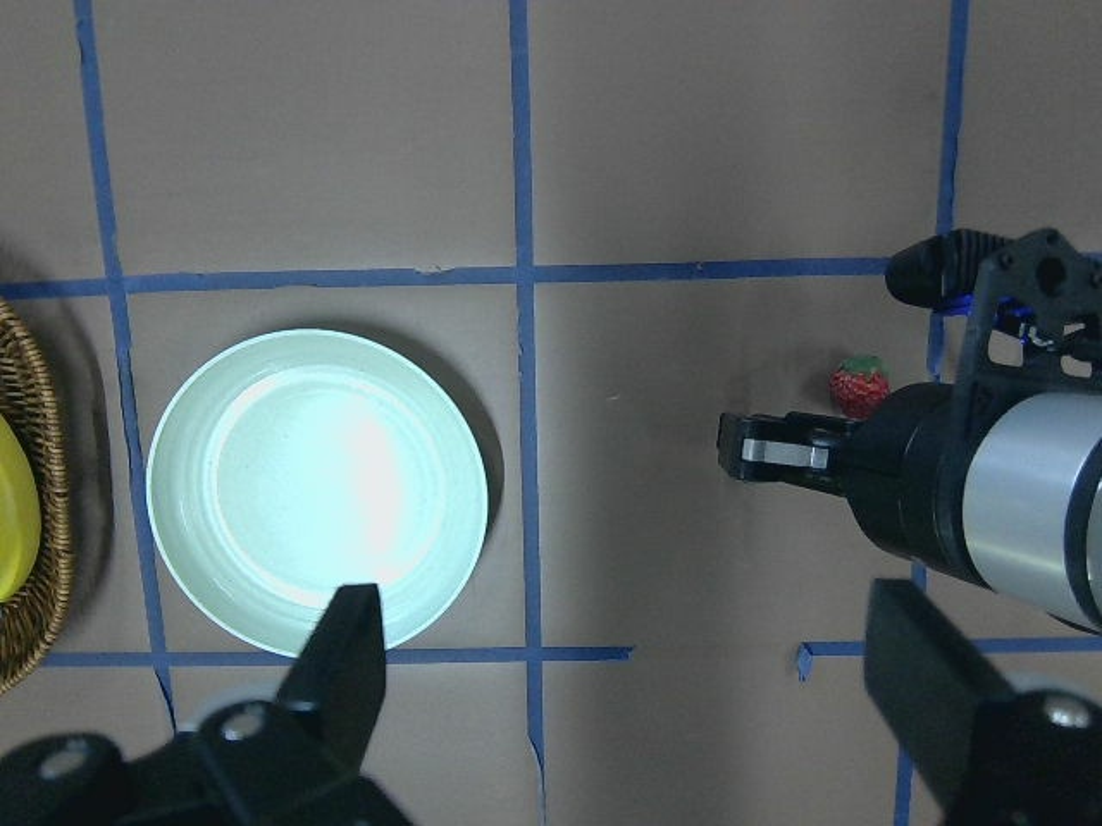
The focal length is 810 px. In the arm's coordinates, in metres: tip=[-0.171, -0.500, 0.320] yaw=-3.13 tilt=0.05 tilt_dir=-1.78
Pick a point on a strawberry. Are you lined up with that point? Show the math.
Strawberry: at (858, 382)
Spot straight below the gripper: (591, 389)
Error right in the image ≈ 0.146 m
Error up in the image ≈ 0.004 m
Image right, in the arm's axes = (cos(yaw), sin(yaw)) = (cos(-3.13), sin(-3.13)) = (-1.000, -0.012)
Image up, in the arm's axes = (-sin(yaw), cos(yaw)) = (0.012, -1.000)
Move = error right × image right + error up × image up = 0.146 × (-1.000, -0.012) + 0.004 × (0.012, -1.000) = (-0.146, -0.006) m
Goal = tip + move = (-0.171, -0.500) + (-0.146, -0.006) = (-0.317, -0.506) m
Distance to move = √((-0.146)² + (-0.006)²) = 0.146 m
Lined up (within 0.02 m)? 0.146 ≥ 0.02, so no
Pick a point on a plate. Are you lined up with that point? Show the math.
Plate: at (315, 465)
Spot straight below the gripper: (591, 389)
Error right in the image ≈ -0.164 m
Error up in the image ≈ -0.042 m
Image right, in the arm's axes = (cos(yaw), sin(yaw)) = (cos(-3.13), sin(-3.13)) = (-1.000, -0.012)
Image up, in the arm's axes = (-sin(yaw), cos(yaw)) = (0.012, -1.000)
Move = error right × image right + error up × image up = -0.164 × (-1.000, -0.012) + (-0.042) × (0.012, -1.000) = (0.163, 0.044) m
Goal = tip + move = (-0.171, -0.500) + (0.163, 0.044) = (-0.008, -0.456) m
Distance to move = √(0.163² + 0.044²) = 0.169 m
Lined up (within 0.02 m)? 0.169 ≥ 0.02, so no
